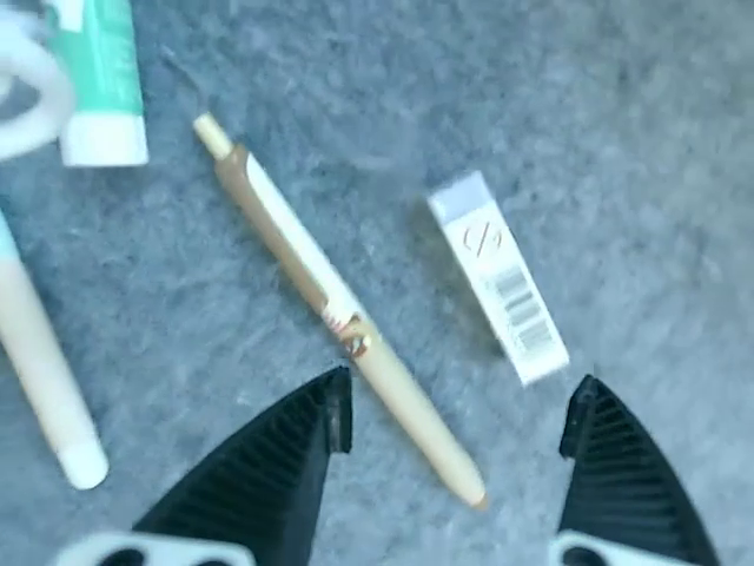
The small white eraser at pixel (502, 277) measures 0.6 inches across.
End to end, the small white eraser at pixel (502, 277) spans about 2.4 inches.
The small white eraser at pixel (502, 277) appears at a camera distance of 5.8 inches.
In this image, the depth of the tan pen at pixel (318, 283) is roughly 6.0 inches.
